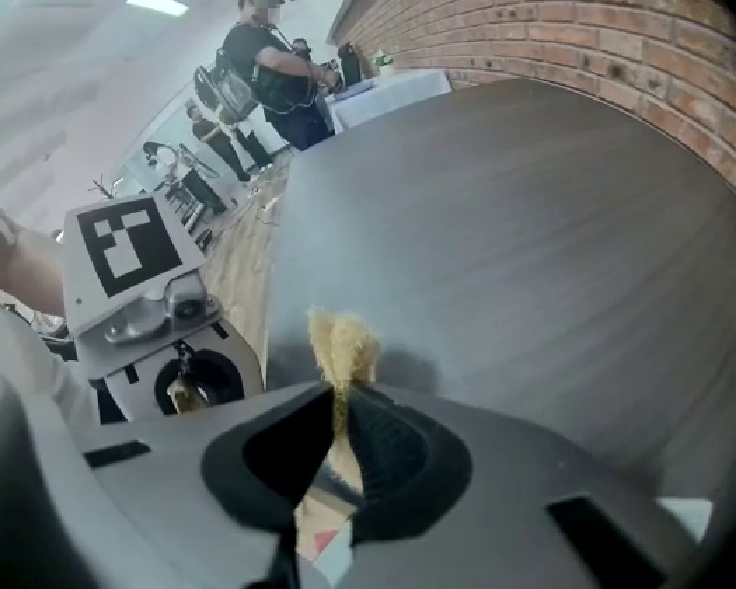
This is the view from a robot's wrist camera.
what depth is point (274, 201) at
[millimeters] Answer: roughly 2162mm
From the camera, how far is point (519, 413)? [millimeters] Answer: roughly 117mm
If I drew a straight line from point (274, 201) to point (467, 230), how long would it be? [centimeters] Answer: roughly 250.4cm
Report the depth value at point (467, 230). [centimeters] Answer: roughly 20.0cm
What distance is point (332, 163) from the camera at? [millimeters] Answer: roughly 392mm
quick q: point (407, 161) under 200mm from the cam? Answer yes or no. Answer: no
